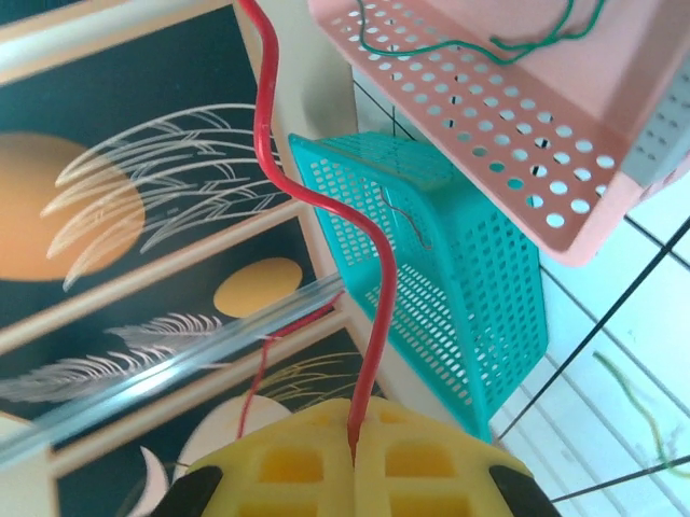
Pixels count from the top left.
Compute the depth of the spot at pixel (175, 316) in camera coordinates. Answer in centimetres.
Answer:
77.6 cm
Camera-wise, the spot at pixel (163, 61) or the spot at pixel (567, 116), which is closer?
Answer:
The spot at pixel (567, 116)
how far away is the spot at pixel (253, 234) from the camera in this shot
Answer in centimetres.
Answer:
71.8 cm
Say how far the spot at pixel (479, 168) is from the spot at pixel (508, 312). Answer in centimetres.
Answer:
15.0 cm
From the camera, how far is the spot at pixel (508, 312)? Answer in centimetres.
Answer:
34.0 cm
